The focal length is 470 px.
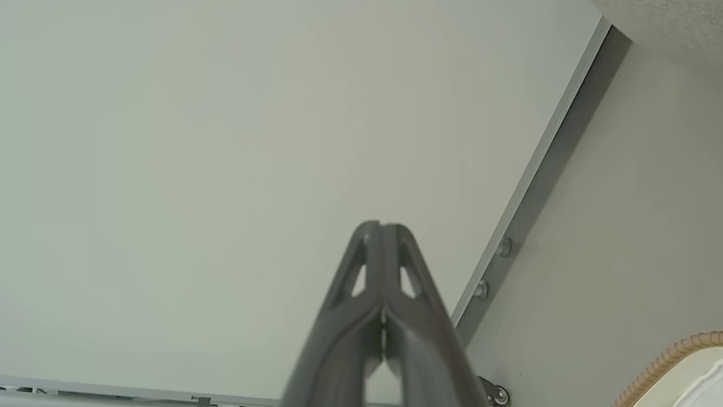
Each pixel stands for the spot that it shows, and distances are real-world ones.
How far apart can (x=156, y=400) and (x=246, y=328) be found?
220mm

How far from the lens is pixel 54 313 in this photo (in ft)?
2.431

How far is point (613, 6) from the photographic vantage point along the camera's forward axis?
0.309 m

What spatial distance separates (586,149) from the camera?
72.1 centimetres

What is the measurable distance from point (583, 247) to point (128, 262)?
681 mm

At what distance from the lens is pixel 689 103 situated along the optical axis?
555mm

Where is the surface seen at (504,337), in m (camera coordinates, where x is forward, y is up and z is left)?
(0.830, -0.237, -0.254)

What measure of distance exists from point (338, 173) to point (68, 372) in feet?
1.947

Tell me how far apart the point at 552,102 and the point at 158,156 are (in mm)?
561

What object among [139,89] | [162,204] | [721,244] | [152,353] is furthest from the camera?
[152,353]

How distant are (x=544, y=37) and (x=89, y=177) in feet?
2.116

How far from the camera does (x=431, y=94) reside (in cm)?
64.5

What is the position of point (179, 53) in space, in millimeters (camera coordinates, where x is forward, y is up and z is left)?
(580, 187, 226)

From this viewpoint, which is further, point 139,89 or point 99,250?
point 99,250

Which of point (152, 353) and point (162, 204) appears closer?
point (162, 204)

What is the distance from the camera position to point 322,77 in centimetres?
61.6

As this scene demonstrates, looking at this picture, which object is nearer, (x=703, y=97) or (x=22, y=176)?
(x=703, y=97)

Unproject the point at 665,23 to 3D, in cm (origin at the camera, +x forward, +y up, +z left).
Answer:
(26.3, 10.4, -17.6)

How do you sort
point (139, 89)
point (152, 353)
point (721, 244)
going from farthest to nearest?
point (152, 353) → point (139, 89) → point (721, 244)

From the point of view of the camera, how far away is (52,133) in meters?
0.601

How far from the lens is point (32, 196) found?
63.7 cm

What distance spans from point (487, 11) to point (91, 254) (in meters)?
0.660

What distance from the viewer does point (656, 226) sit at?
0.572 m
